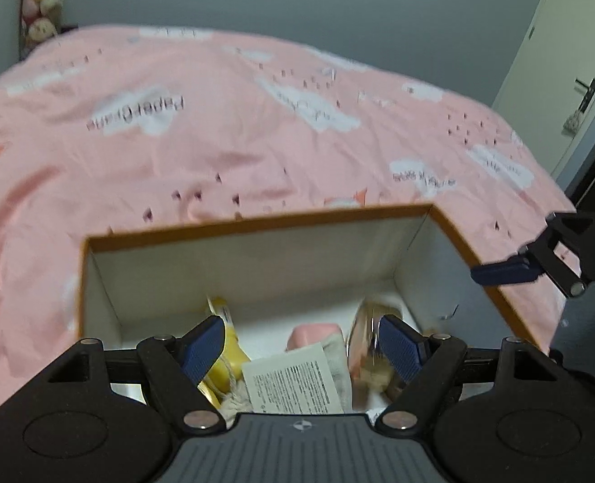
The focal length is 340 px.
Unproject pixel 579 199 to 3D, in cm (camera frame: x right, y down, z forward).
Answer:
(175.5, -26.3, 154.6)

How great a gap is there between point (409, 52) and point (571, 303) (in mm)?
2211

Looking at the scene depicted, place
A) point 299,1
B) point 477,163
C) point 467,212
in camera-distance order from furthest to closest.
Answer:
1. point 299,1
2. point 477,163
3. point 467,212

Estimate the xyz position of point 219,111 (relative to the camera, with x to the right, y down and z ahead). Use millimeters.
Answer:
(-122, -202, 489)

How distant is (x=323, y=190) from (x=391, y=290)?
0.586 ft

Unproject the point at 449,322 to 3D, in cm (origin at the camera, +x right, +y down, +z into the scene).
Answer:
(14.4, 7.8, 29.2)

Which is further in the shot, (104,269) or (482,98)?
(482,98)

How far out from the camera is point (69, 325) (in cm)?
23.2

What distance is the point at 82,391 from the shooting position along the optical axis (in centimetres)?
6.1

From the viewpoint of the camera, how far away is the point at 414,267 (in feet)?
1.105

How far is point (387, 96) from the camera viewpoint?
914 millimetres

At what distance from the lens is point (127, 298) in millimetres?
247

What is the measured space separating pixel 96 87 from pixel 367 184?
1.656ft

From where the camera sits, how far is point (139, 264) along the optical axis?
22.7cm

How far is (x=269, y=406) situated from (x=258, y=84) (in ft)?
1.796

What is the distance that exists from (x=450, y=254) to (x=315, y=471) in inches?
10.94

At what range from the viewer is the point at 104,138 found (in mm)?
434

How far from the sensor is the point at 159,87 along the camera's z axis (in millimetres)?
495

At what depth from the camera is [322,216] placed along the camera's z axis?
258mm

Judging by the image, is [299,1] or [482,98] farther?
[482,98]

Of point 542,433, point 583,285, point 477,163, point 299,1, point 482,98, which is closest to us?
point 542,433

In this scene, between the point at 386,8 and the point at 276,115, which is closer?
the point at 276,115

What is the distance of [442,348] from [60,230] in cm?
33.1
